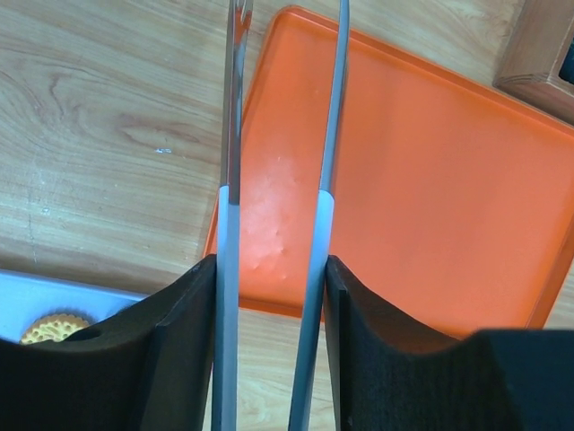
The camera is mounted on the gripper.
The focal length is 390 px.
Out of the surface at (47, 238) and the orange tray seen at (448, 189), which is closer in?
The surface at (47, 238).

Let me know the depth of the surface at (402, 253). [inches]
12.3 in.

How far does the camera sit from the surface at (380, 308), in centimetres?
9.4 cm.

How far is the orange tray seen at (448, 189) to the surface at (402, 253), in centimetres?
6.4 cm.

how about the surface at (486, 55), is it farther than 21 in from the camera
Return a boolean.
False

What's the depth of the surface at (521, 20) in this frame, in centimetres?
28.6 cm.

